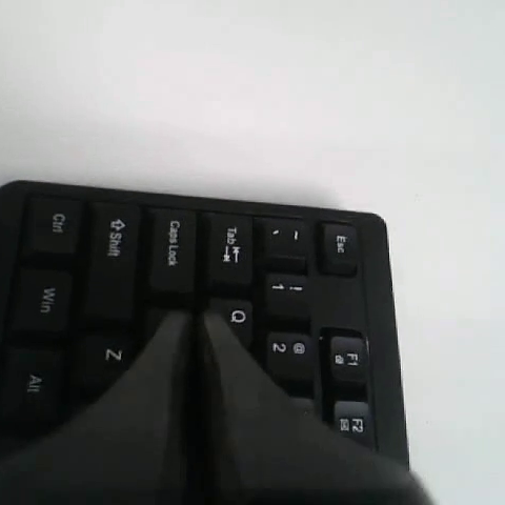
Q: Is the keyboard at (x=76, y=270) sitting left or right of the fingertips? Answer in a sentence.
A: In this image, the keyboard at (x=76, y=270) sits on the gripper's left.
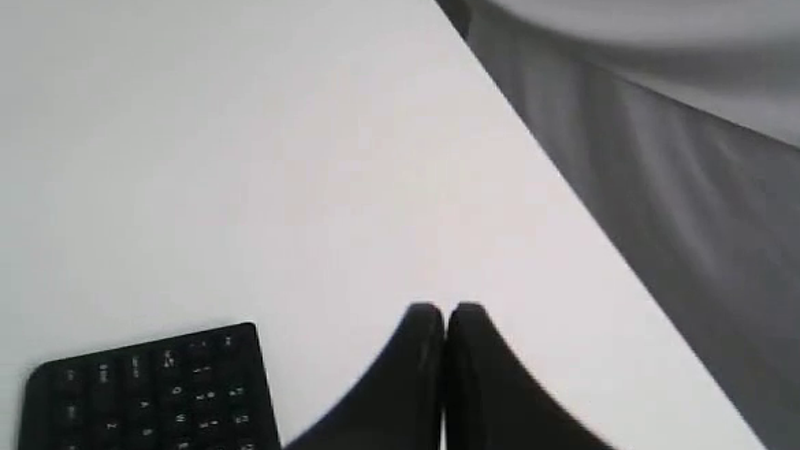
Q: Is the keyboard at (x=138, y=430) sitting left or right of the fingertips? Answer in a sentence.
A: In this image, the keyboard at (x=138, y=430) sits on the gripper's left.
